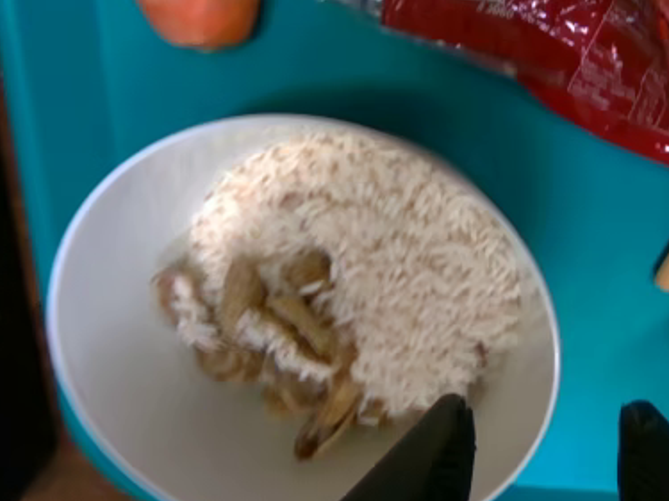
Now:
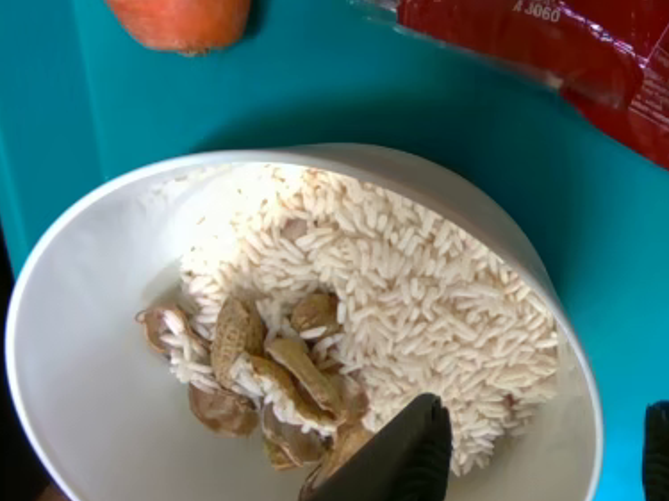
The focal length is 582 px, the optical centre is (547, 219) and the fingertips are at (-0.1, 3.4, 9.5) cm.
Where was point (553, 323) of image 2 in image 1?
[517, 276]
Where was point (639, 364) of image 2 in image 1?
[595, 317]
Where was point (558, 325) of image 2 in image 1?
[521, 278]
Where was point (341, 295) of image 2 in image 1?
[334, 255]
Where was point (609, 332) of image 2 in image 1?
[568, 287]
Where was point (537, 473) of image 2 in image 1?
[502, 416]
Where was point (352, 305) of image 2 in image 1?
[343, 264]
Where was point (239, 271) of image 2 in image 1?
[243, 240]
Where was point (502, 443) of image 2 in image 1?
[474, 387]
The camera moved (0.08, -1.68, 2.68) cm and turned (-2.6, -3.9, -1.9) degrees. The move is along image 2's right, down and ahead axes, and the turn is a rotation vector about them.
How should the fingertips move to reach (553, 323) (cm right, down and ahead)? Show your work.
Same point in image 1: (517, 276)
Lens distortion: small
Corrected for the turn = (517, 276) rotated by (2.6, 3.9, 1.9) degrees = (555, 249)
Disparity in y = 249 - 323 = -74 px
Pixels from centre = 249 - 219 = 30 px
Depth = (focal length · move down - pixels from centre · move ahead) / disparity = (582 · (-1.68) - 30 · 2.68) / (-74) = (-977.76 - 80.4) / (-74) = -1058.16 / (-74) = 14.3 cm
Right of the camera = (x - centre x) · depth / focal length = (553 - 547) · 14.3 / 582 = 0.1 cm
Down from the camera = (y - centre y) · depth / focal length = (323 - 219) · 14.3 / 582 = 2.6 cm
From the fingertips = (right, down, depth) - fingertips = (0.1, 2.6, 14.3) - (-0.1, 3.4, 9.5) = (0.2, -0.8, 4.8) cm
If I closed now, would that point be between the fingertips? no
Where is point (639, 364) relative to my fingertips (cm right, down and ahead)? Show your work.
Same point in image 1: (595, 317)
Lens distortion: small
Corrected for the turn = (595, 317) rotated by (2.6, 3.9, 1.9) degrees = (632, 293)
Disparity in y = 293 - 364 = -71 px
Pixels from centre = 293 - 219 = 74 px
Depth = (focal length · move down - pixels from centre · move ahead) / disparity = (582 · (-1.68) - 74 · 2.68) / (-71) = (-977.76 - 198.32) / (-71) = -1176.08 / (-71) = 16.6 cm
Right of the camera = (x - centre x) · depth / focal length = (639 - 547) · 16.6 / 582 = 2.6 cm
Down from the camera = (y - centre y) · depth / focal length = (364 - 219) · 16.6 / 582 = 4.1 cm
From the fingertips = (right, down, depth) - fingertips = (2.6, 4.1, 16.6) - (-0.1, 3.4, 9.5) = (2.7, 0.7, 7.1) cm
If I closed now, would that point be between the fingertips? no
